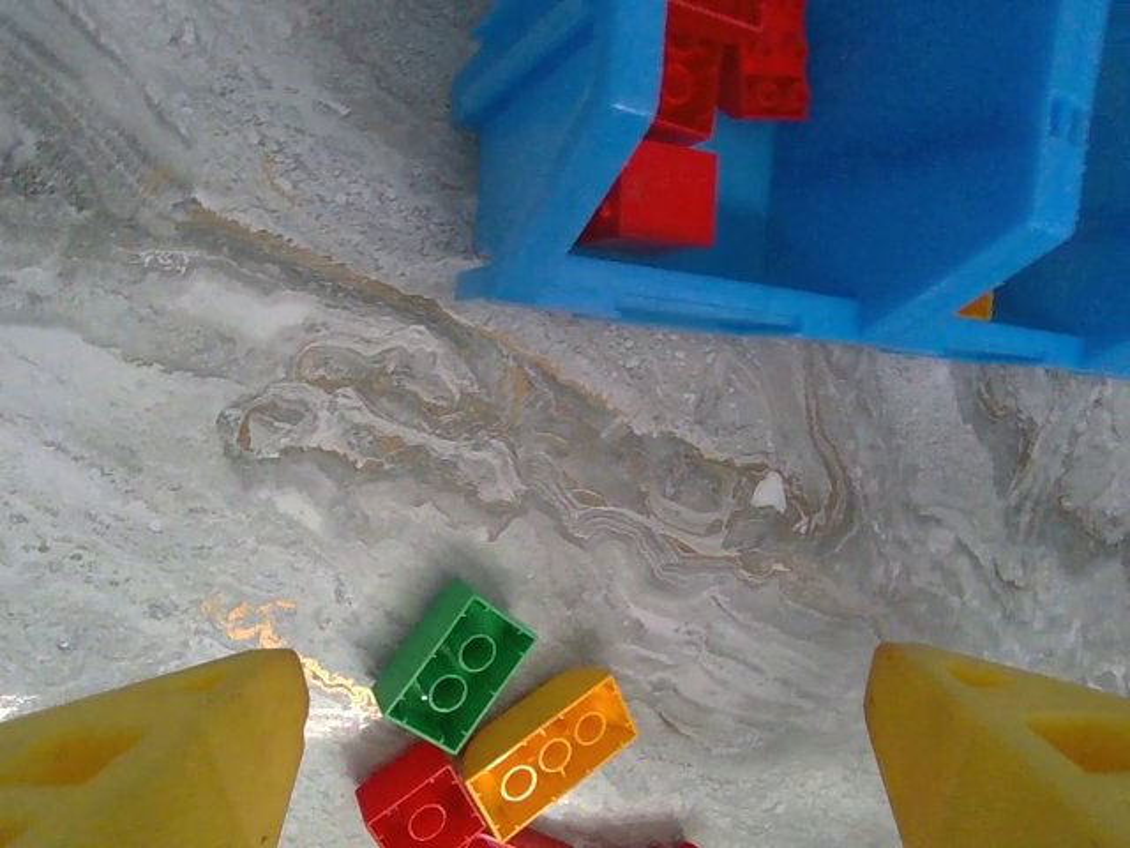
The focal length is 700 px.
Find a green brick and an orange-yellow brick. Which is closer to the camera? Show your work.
Green brick: pixel (456, 663), depth ~ 23.2 cm
Orange-yellow brick: pixel (549, 751), depth ~ 25.7 cm
Compare the depths: 23.2 < 25.7
Closer to the camera: green brick
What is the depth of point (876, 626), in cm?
36.3
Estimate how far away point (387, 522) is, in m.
0.236
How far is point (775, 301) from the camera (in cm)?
23.0
